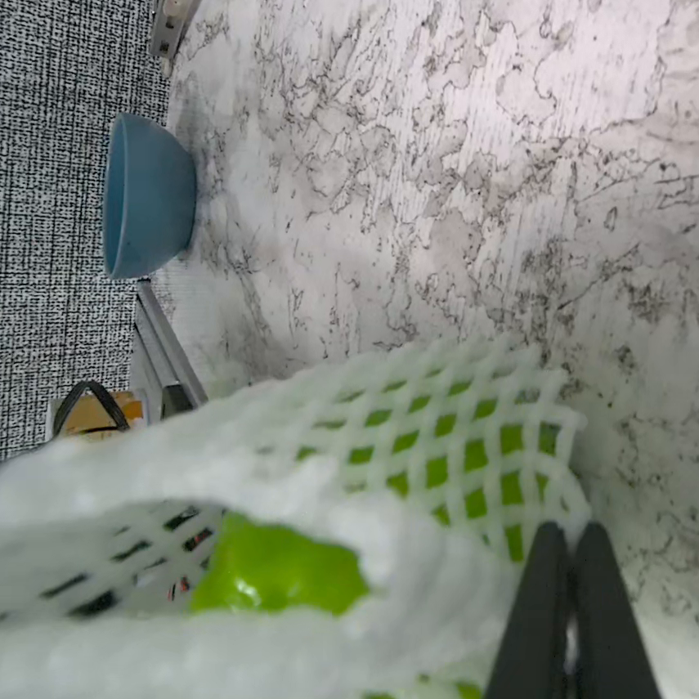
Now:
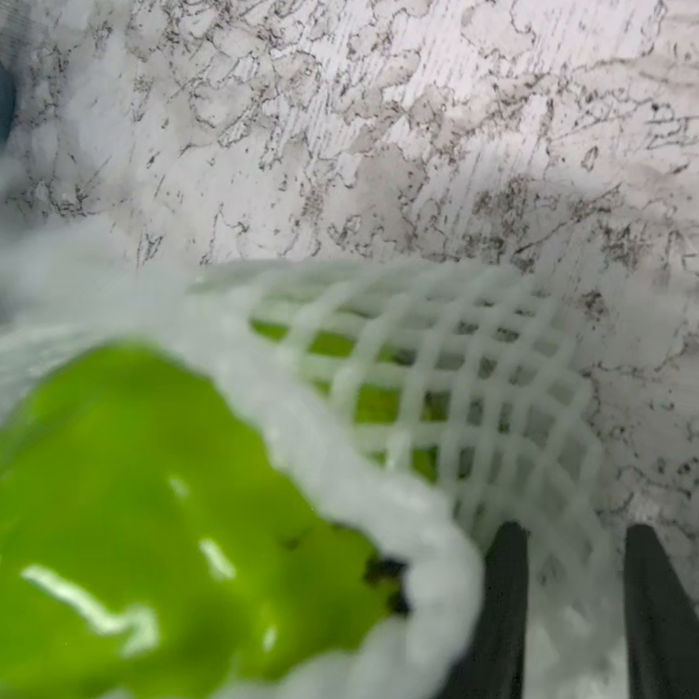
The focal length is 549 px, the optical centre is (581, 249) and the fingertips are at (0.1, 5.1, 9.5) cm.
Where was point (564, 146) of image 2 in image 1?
[588, 207]
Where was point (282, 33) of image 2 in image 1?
[364, 109]
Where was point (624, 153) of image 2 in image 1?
[639, 213]
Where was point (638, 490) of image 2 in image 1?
[676, 534]
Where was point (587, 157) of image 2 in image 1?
[608, 217]
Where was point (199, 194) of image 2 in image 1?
[322, 254]
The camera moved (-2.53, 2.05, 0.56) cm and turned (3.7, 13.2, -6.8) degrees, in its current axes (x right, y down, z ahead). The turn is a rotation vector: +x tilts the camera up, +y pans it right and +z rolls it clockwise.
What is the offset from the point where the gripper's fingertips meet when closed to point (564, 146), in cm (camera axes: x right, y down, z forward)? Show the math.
Match in image 1: (588, 207)
Lens distortion: small
With the camera's turn undone = (588, 207) rotated by (-3.7, -13.2, 6.8) degrees = (463, 236)
Disparity in x = 463 - 564 = -101 px
Pixels from centre = 463 - 581 = -118 px
Depth = (focal length * move right - pixels from centre * move ahead) / disparity = (549 * (-2.53) - (-118) * 0.56) / (-101) = (-1388.97 - (-66.08)) / (-101) = -1322.89 / (-101) = 13.1 cm
Right of the camera ≈ -0.4 cm
Down from the camera ≈ -2.3 cm
From the fingertips = (right, down, depth) - fingertips = (-0.4, -2.3, 13.1) - (0.1, 5.1, 9.5) = (-0.5, -7.4, 3.6) cm
If I closed now, would that point be between the fingertips? no
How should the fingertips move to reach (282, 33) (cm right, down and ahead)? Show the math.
Match in image 1: (364, 109)
Lens distortion: small
With the camera's turn undone = (364, 109) rotated by (-3.7, -13.2, 6.8) degrees = (225, 96)
Disparity in y = 96 - 33 = 63 px
Pixels from centre = 96 - 249 = -153 px
Depth = (focal length * move down - pixels from centre * move ahead) / disparity = (549 * 2.05 - (-153) * 0.56) / 63 = (1125.45 - (-85.68)) / 63 = 1211.13 / 63 = 19.2 cm
Right of the camera ≈ -10.5 cm
Down from the camera ≈ -7.0 cm
From the fingertips = (right, down, depth) - fingertips = (-10.5, -7.0, 19.2) - (0.1, 5.1, 9.5) = (-10.6, -12.1, 9.7) cm
If I closed now, would that point be between the fingertips? no
